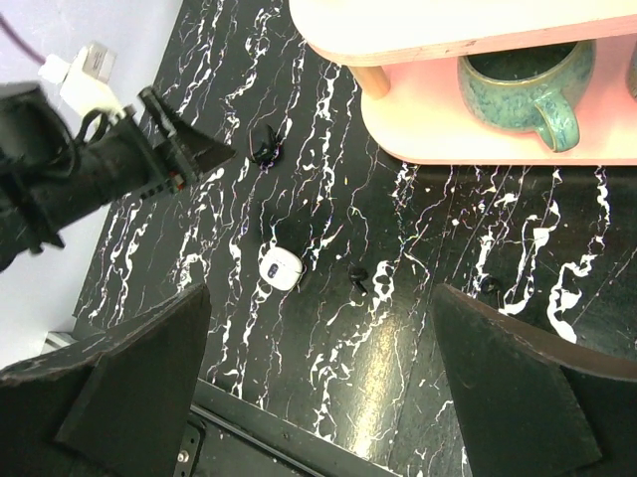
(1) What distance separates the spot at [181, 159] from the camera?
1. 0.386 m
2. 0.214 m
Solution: 1. 0.386 m
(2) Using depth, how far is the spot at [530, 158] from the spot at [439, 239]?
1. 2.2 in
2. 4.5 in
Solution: 2. 4.5 in
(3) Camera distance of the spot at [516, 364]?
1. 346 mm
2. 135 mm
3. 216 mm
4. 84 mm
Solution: 4. 84 mm
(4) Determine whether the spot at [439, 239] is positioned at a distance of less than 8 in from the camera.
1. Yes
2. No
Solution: 2. No
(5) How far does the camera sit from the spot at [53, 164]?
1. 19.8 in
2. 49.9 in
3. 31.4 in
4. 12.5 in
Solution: 4. 12.5 in
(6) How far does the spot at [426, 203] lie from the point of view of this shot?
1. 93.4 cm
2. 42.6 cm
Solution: 2. 42.6 cm
